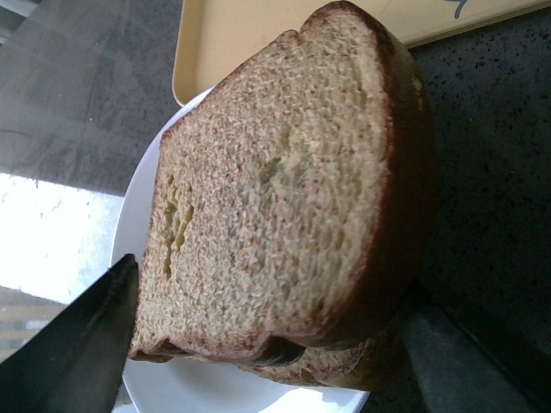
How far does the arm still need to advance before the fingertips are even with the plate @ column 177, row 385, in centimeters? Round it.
Something like 5 centimeters.
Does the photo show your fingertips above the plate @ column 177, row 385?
Yes.
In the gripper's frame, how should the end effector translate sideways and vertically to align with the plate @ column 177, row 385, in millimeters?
It's 36 millimeters to the left and 130 millimeters down in the gripper's frame.
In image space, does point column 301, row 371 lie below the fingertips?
Yes.
